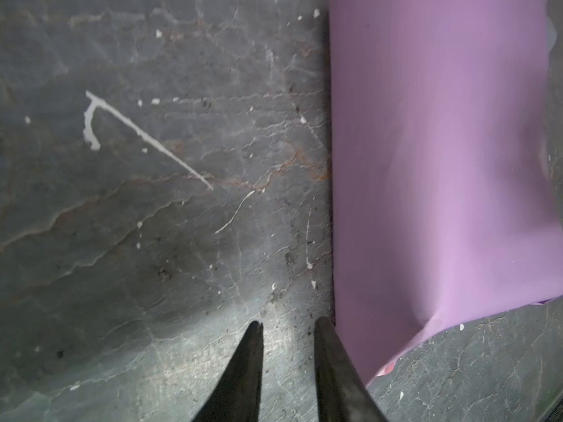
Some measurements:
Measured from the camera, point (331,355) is 7.6 cm away.
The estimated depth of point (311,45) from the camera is 16.7 cm.
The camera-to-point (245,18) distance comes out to 14.7 cm.
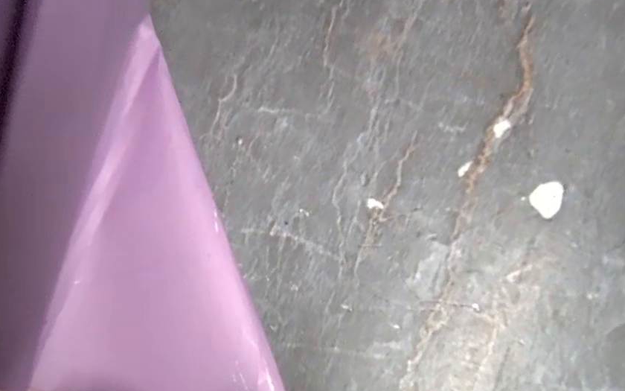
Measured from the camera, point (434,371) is 10.3 cm away.
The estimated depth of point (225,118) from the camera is 10.5 cm.
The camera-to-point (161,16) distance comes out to 10.7 cm.
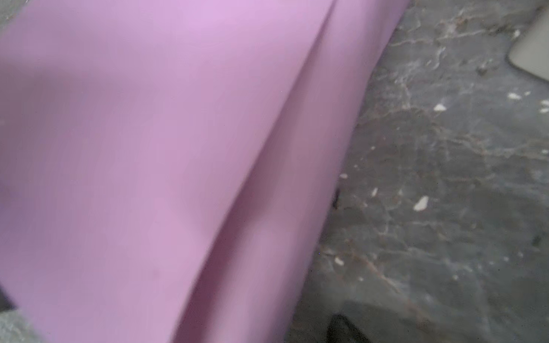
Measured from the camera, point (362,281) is 10.6 cm away.
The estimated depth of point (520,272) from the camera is 10.1 cm.
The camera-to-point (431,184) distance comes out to 11.8 cm.
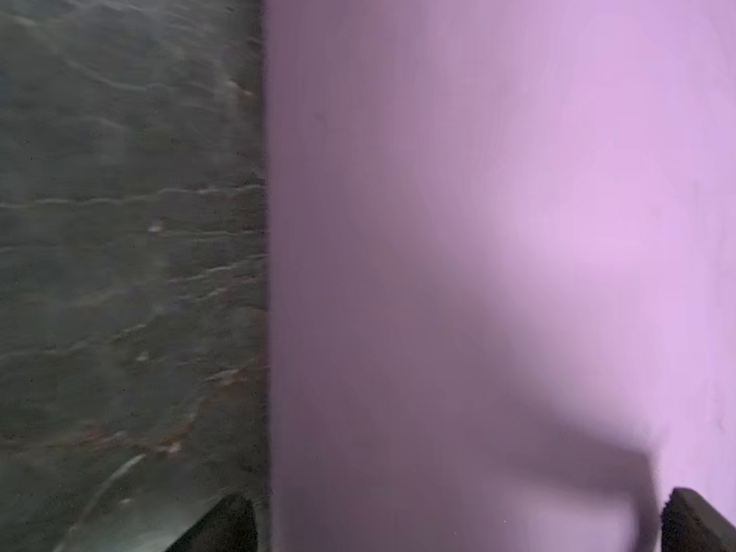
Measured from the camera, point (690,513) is 7.7 cm away.
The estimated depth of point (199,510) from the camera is 12.4 cm.
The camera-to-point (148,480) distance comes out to 11.9 cm.
